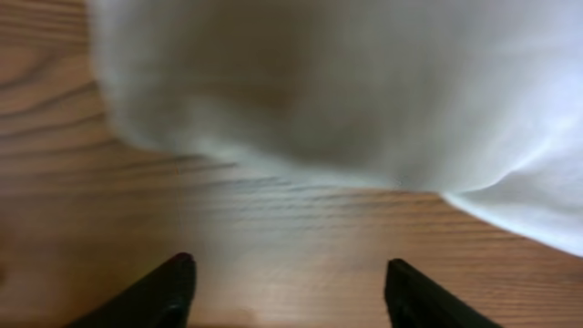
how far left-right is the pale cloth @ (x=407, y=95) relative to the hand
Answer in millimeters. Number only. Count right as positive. 51
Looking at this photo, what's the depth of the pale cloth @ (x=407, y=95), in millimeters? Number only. 128
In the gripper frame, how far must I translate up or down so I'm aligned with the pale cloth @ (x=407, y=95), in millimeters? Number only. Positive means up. 43
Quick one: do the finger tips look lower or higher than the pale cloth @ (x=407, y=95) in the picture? lower
